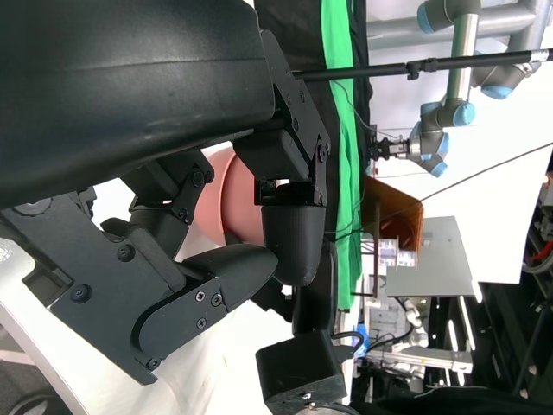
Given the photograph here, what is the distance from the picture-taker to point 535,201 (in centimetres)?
187.2

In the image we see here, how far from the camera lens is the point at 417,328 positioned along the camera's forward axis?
260.6cm

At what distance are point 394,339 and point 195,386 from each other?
2.647 meters

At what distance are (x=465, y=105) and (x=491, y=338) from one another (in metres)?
4.614

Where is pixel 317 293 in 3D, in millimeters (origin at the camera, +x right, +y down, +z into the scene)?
(31, 73, 293)

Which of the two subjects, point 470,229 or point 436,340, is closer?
point 470,229

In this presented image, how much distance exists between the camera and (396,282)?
4.894ft

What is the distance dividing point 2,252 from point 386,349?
2910 mm

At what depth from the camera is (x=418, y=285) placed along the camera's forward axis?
56.60 inches

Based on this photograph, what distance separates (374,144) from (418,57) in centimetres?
71.5

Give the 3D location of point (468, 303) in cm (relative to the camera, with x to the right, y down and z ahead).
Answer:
(267.3, 137.3, 484.2)

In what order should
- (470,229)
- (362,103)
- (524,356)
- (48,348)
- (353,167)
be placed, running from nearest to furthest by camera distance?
(48,348)
(353,167)
(362,103)
(470,229)
(524,356)

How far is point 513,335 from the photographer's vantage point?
4044mm

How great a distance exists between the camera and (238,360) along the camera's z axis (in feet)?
1.568

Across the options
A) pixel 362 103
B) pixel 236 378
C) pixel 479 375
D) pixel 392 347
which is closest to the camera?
pixel 236 378

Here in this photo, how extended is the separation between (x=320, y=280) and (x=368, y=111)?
1104mm

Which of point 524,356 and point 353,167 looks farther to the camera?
point 524,356

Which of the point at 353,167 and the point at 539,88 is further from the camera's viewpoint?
the point at 539,88

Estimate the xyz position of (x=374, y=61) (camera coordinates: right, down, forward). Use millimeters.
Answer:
(487, -760, 1776)

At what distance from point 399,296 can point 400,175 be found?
69.5 centimetres

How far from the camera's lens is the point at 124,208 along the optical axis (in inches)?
10.64

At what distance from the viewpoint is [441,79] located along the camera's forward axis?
5.694 ft

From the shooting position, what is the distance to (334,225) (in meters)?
1.024
